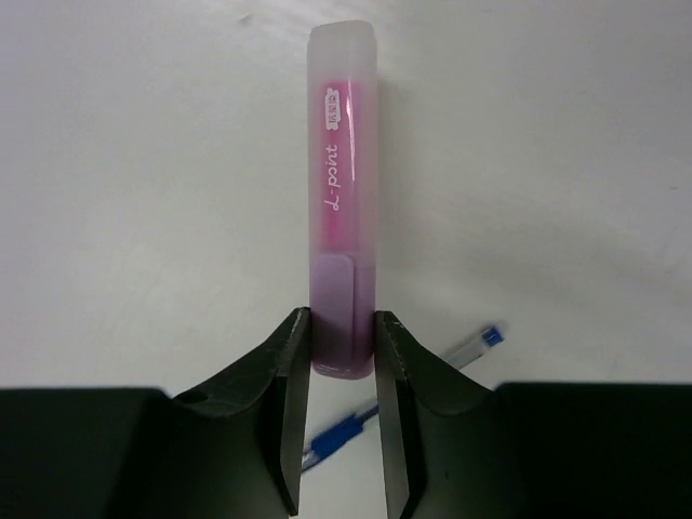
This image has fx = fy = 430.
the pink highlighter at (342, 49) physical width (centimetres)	2.2
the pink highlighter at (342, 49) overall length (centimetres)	11.4
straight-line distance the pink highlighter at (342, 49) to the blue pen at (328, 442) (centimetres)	18.5
